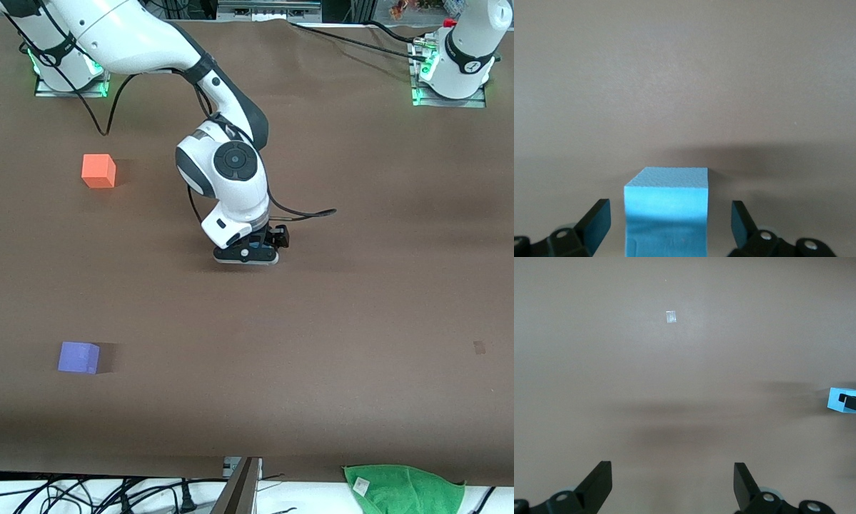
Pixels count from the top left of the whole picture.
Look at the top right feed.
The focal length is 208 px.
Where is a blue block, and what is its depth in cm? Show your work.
Pixel: (666, 187)
Edge pixels: (625, 212), (707, 212)
Apparent size = 707 - 625 = 82 px
Real size ≈ 5.7 cm
Depth = focal length × real size / apparent size = 208 × 5.7 / 82 = 14.5 cm
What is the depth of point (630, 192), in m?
0.141
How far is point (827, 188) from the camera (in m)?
0.185
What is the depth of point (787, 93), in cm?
18.4
